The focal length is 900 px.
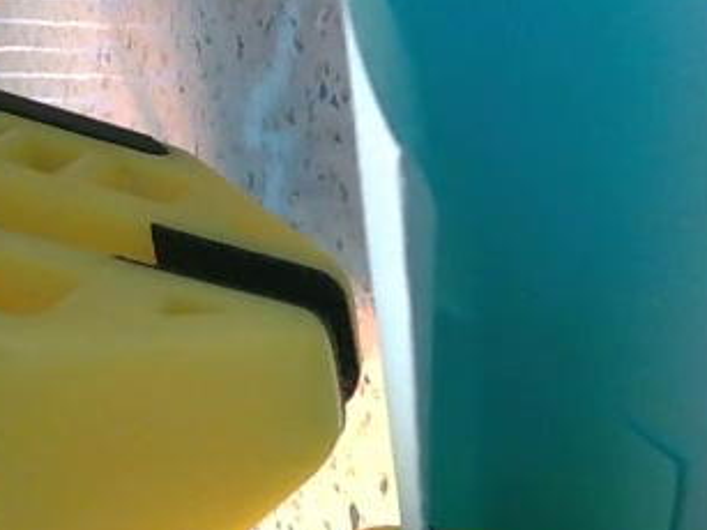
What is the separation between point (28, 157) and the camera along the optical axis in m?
0.108

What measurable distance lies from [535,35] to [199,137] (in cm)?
11.2

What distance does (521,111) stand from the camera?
8.1 cm

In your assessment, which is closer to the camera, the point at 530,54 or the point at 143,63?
the point at 530,54

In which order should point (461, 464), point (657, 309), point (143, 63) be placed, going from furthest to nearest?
point (143, 63) > point (461, 464) > point (657, 309)

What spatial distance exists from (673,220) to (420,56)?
3.4 centimetres

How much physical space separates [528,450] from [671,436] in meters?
0.017

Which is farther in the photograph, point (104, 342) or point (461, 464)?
point (461, 464)

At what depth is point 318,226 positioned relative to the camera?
0.442 ft

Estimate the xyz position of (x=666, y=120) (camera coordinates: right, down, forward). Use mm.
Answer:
(24, -11, 68)

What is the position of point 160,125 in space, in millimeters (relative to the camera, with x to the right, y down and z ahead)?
(-42, -31, 201)

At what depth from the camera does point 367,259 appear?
0.400 feet

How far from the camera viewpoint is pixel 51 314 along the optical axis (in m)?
0.075

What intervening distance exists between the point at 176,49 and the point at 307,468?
0.405ft

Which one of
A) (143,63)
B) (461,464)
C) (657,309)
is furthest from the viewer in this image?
(143,63)

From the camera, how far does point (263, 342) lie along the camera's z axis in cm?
8.1

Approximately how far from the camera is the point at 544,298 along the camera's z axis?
0.082 metres

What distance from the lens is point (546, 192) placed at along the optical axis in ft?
0.261

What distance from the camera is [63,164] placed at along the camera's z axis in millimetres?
109

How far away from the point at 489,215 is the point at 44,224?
0.047 meters

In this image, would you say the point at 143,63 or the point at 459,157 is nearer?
the point at 459,157

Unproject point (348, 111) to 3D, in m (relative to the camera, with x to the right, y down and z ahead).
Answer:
(-0.001, -0.021, 0.124)
